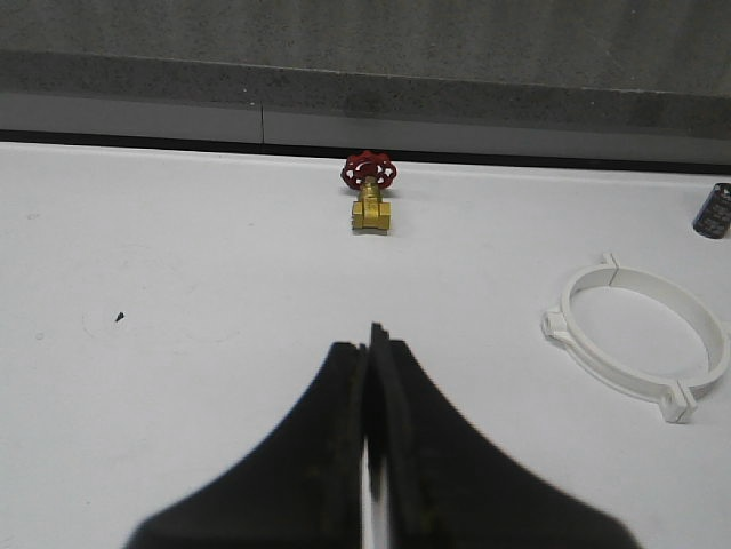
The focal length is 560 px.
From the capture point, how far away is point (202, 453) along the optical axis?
335mm

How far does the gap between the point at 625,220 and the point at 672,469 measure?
0.870 ft

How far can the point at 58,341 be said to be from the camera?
387 millimetres

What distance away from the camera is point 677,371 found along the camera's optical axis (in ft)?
1.352

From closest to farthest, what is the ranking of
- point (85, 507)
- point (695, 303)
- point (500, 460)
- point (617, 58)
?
1. point (500, 460)
2. point (85, 507)
3. point (695, 303)
4. point (617, 58)

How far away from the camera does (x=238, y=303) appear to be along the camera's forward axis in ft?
1.401

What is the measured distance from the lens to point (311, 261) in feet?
1.543

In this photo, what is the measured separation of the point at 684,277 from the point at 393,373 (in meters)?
0.474

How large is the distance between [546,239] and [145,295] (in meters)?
0.348

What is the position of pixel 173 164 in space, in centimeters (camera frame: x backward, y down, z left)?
(-56.1, -8.5, 19.3)

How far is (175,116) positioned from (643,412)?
1.582ft

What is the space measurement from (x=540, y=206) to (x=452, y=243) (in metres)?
0.114

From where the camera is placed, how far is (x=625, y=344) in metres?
0.428

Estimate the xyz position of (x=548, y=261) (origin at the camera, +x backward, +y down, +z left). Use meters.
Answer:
(-0.495, 0.011, -0.161)

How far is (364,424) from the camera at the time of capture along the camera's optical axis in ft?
0.370

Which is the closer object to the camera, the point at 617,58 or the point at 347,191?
the point at 347,191

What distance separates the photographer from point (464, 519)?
0.060m

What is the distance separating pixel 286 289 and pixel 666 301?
313 mm

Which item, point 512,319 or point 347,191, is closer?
point 512,319

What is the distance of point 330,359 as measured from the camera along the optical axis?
114mm

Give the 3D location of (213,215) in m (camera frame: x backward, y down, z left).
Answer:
(-0.504, -0.030, 0.138)

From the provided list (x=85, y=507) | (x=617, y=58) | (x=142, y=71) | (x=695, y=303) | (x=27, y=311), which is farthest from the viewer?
(x=617, y=58)

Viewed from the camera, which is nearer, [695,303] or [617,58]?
[695,303]
